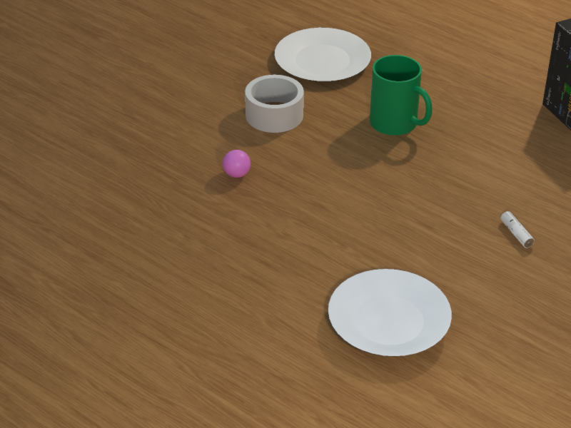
Depth to the spot at pixel column 190, row 151, please. Answer in feet. Answer: ~7 ft.
Depth to the ball at column 236, row 163, please. Answer in feet. Answer: ~6 ft.
Depth to the battery at column 517, row 230, please. Answer in feet. Answer: ~6 ft.
Depth to the mug at column 397, row 95, please. Answer in feet. Answer: ~7 ft.
Depth to the spot at pixel column 66, row 62, please. Answer in feet. Answer: ~7 ft.
Depth to the spot at pixel column 414, row 284, please. Answer in feet. Answer: ~6 ft.
